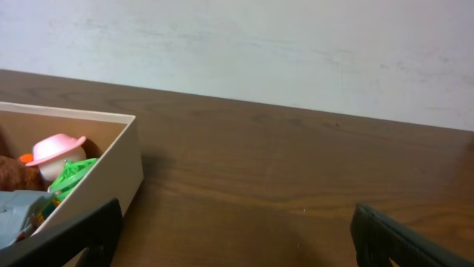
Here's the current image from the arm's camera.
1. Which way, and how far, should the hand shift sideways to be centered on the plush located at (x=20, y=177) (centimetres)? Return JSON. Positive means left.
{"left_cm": 22.4}
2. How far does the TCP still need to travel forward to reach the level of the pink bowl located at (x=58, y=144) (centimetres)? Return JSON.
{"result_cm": 16.9}
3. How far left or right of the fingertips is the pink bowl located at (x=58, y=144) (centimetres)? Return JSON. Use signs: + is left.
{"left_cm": 20.4}
